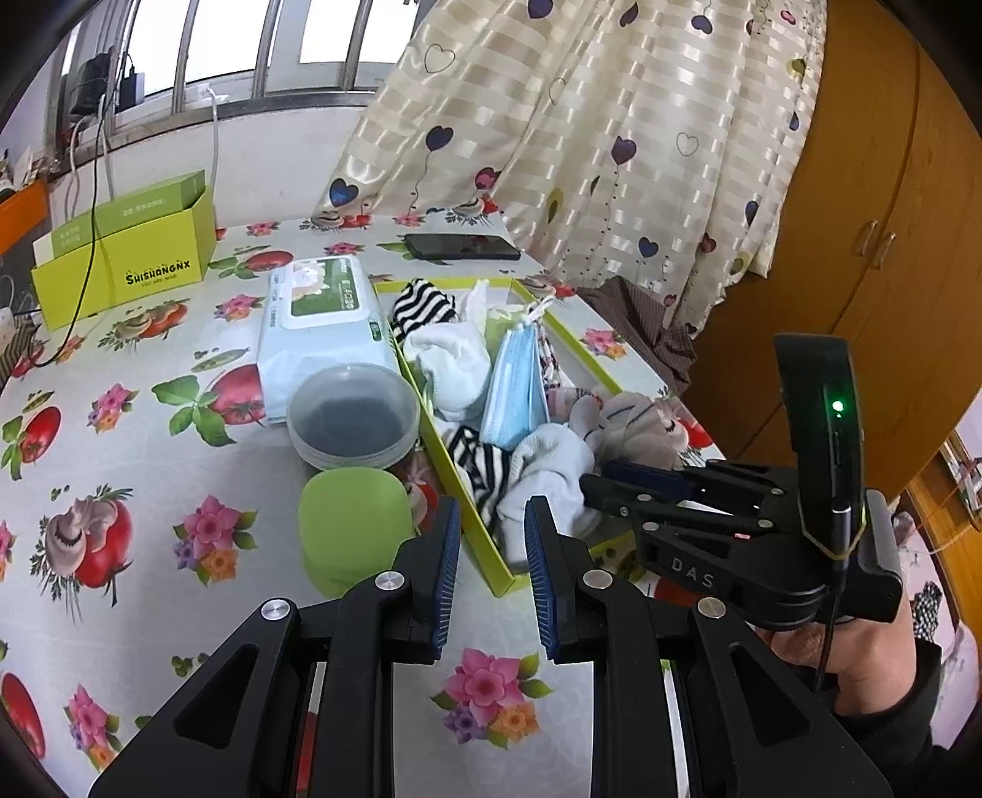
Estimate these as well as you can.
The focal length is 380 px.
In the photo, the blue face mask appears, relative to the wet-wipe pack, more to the right.
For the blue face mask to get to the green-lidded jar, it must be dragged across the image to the left.
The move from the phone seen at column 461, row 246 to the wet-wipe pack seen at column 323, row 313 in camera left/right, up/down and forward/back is 7.1 cm left, 17.0 cm down and 27.3 cm back.
